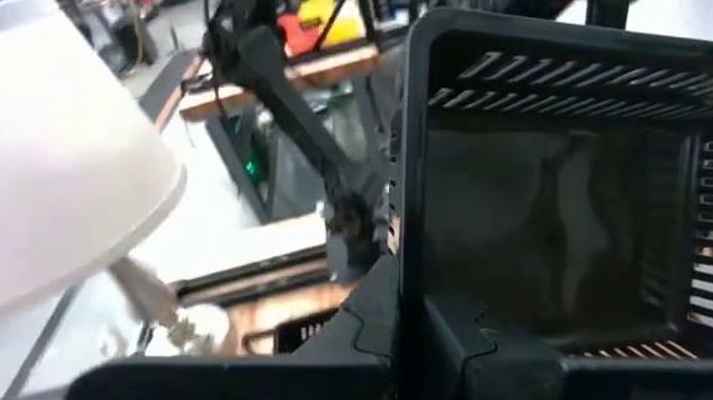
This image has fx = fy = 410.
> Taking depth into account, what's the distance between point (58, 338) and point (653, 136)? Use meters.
About 2.542 m.
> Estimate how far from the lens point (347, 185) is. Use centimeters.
About 55.7 cm.
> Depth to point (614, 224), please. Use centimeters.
About 19.1 cm.
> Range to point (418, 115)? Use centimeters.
About 9.0 cm.
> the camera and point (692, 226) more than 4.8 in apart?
Yes.
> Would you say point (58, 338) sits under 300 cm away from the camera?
Yes.
